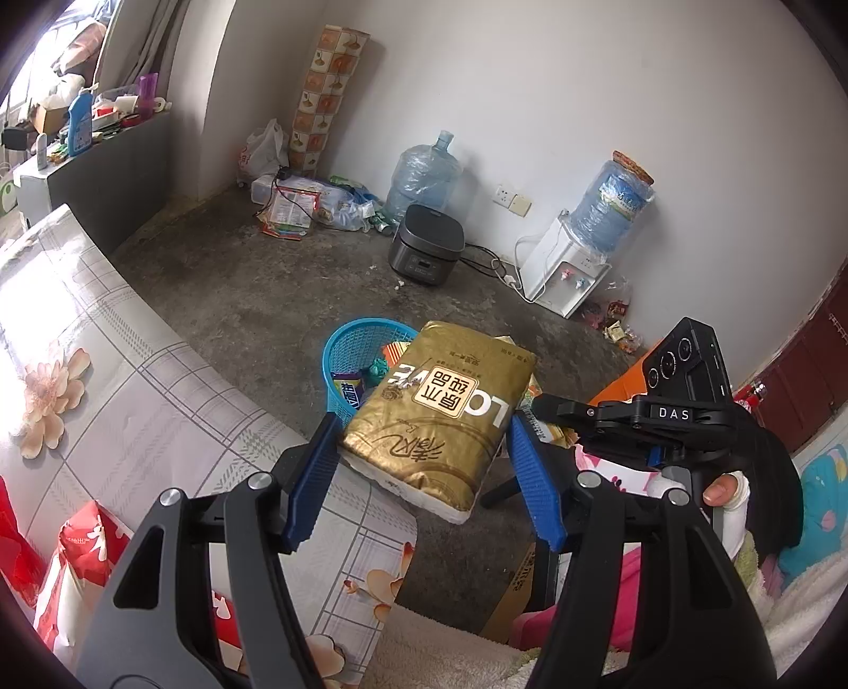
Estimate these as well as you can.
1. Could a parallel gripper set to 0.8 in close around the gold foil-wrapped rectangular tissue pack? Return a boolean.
false
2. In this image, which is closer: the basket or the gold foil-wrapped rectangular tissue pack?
gold foil-wrapped rectangular tissue pack
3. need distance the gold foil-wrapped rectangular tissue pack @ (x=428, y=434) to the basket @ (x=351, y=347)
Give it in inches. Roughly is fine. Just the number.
24
